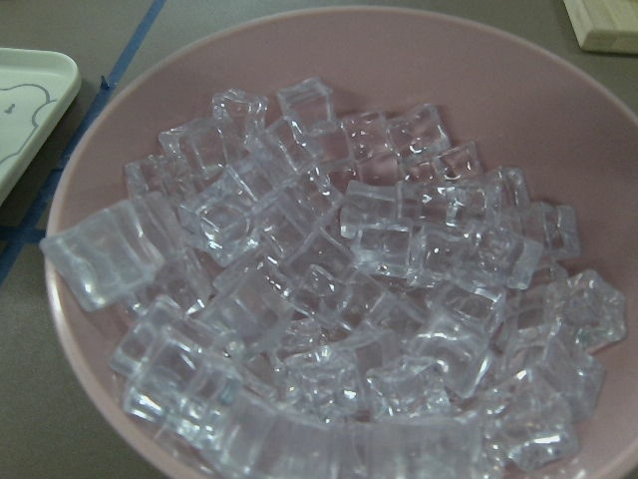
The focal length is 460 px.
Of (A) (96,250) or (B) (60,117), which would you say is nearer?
(A) (96,250)

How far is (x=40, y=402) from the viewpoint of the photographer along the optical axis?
207 millimetres

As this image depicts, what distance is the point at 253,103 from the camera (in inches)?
8.37

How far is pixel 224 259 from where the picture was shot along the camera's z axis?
0.191m

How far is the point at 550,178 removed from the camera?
0.682 feet

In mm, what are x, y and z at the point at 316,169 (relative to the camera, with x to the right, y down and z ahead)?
(-1, -34, 218)

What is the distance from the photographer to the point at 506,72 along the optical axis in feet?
0.675

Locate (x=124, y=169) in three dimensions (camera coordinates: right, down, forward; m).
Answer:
(-0.075, -0.028, 0.178)

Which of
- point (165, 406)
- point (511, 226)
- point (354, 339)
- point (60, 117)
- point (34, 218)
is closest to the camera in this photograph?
point (165, 406)

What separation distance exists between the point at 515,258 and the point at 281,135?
4.50 inches

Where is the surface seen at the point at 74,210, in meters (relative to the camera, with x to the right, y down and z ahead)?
(-0.081, -0.011, 0.152)

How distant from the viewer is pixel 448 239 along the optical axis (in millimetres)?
202

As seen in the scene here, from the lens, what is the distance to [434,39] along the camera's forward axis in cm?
21.2

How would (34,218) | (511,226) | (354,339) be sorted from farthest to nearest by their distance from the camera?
(34,218)
(511,226)
(354,339)

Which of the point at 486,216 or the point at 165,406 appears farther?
the point at 486,216

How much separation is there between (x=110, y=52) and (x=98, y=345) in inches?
11.81

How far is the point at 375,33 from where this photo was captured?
0.215 meters

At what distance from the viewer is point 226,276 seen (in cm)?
18.4

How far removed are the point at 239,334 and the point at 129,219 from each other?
5.8 cm

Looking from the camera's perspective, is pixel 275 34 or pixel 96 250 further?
pixel 275 34

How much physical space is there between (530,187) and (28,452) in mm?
250

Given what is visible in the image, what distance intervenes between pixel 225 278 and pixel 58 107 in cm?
20.9

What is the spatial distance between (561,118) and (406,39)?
77 millimetres
